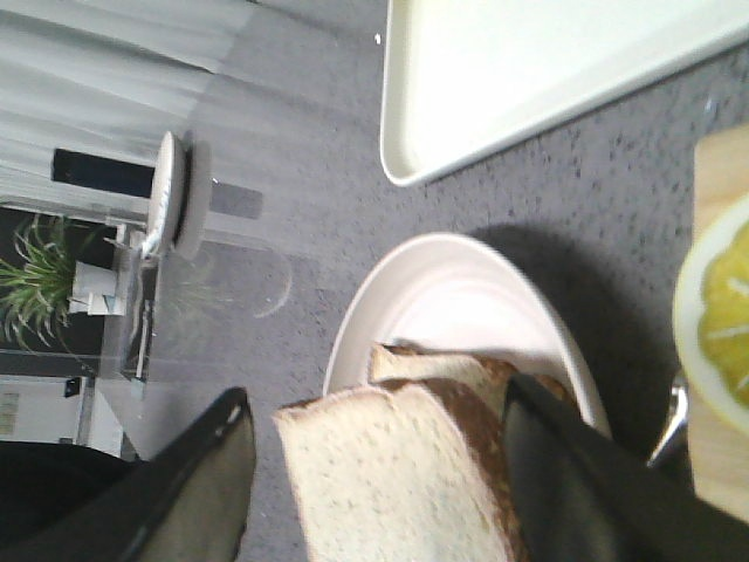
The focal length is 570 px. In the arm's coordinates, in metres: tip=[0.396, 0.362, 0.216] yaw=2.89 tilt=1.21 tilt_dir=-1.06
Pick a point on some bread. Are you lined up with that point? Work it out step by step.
Bread: at (396, 461)
Going straight down, the gripper lands at: (671, 442)
Gap right in the image ~ -0.076 m
Gap up in the image ~ -0.001 m
Image right, in the arm's axes = (cos(yaw), sin(yaw)) = (cos(2.89), sin(2.89)) = (-0.969, 0.249)
Image up, in the arm's axes = (-sin(yaw), cos(yaw)) = (-0.249, -0.969)
Move = gap right * image right + gap up * image up = -0.076 * (-0.969, 0.249) + (-0.001) * (-0.249, -0.969) = (0.074, -0.018) m
Target = tip + move = (0.396, 0.362) + (0.074, -0.018) = (0.470, 0.344) m
Length of the move = sqrt(0.074**2 + (-0.018)**2) = 0.076 m
Lined up (within 0.02 m)? 0.076 >= 0.02, so no
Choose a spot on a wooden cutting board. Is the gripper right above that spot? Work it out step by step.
Wooden cutting board: at (719, 450)
Going straight down, the gripper lands at: (671, 442)
Gap right in the image ~ 0.014 m
Gap up in the image ~ -0.004 m
Image right, in the arm's axes = (cos(yaw), sin(yaw)) = (cos(2.89), sin(2.89)) = (-0.969, 0.249)
Image up, in the arm's axes = (-sin(yaw), cos(yaw)) = (-0.249, -0.969)
Move = gap right * image right + gap up * image up = 0.014 * (-0.969, 0.249) + (-0.004) * (-0.249, -0.969) = (-0.013, 0.007) m
Target = tip + move = (0.396, 0.362) + (-0.013, 0.007) = (0.383, 0.369) m
Length of the move = sqrt((-0.013)**2 + 0.007**2) = 0.015 m
Lined up (within 0.02 m)? 0.015 < 0.02, so yes
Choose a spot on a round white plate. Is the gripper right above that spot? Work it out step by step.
Round white plate: at (442, 292)
Going straight down, the gripper lands at: (671, 442)
Gap right in the image ~ -0.094 m
Gap up in the image ~ 0.072 m
Image right, in the arm's axes = (cos(yaw), sin(yaw)) = (cos(2.89), sin(2.89)) = (-0.969, 0.249)
Image up, in the arm's axes = (-sin(yaw), cos(yaw)) = (-0.249, -0.969)
Move = gap right * image right + gap up * image up = -0.094 * (-0.969, 0.249) + 0.072 * (-0.249, -0.969) = (0.073, -0.093) m
Target = tip + move = (0.396, 0.362) + (0.073, -0.093) = (0.469, 0.269) m
Length of the move = sqrt(0.073**2 + (-0.093)**2) = 0.118 m
Lined up (within 0.02 m)? 0.118 >= 0.02, so no
